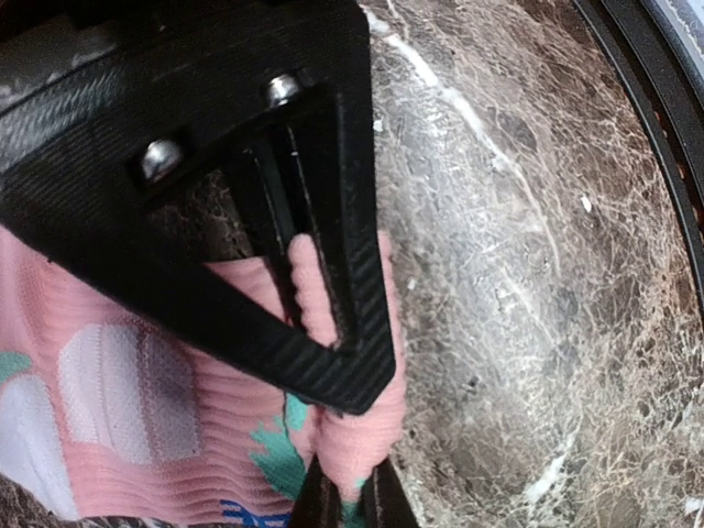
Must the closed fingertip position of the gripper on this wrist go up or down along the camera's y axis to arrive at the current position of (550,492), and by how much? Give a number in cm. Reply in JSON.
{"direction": "down", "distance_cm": 2.1}

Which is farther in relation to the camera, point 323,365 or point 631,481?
point 631,481

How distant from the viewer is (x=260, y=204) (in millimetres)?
88

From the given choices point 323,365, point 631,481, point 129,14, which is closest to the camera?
point 129,14

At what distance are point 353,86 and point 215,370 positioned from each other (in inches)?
3.05

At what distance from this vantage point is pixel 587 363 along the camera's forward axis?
9.9 centimetres

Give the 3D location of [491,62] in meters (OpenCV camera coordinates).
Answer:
(0.050, -0.068, 0.107)

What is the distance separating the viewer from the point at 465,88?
107 millimetres

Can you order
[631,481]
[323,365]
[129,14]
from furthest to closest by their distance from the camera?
[631,481], [323,365], [129,14]

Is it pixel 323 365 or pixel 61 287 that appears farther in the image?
pixel 61 287

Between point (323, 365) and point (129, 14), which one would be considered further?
point (323, 365)

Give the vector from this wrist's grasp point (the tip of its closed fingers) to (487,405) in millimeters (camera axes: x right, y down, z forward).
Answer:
(40, -13, 8)

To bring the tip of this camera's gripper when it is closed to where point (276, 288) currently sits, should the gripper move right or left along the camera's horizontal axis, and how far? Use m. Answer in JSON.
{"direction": "left", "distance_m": 0.019}

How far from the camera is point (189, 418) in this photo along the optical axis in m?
0.094

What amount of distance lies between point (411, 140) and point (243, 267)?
0.061 m

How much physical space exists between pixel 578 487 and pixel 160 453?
0.440 ft

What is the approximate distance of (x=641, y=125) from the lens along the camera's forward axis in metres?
0.103

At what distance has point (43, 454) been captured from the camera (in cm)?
8.6

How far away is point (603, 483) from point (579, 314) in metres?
0.064

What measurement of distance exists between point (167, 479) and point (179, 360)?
38 millimetres

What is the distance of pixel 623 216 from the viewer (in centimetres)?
10.1

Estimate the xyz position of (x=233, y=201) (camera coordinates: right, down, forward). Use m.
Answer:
(-0.032, -0.018, 0.105)

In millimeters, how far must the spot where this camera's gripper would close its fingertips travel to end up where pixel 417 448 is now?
21

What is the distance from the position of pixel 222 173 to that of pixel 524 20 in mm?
120

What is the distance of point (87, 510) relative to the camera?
8.8 centimetres

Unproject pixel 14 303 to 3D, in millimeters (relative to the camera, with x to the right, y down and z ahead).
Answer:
(-109, 12, 92)

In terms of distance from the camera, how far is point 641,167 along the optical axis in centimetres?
10.2
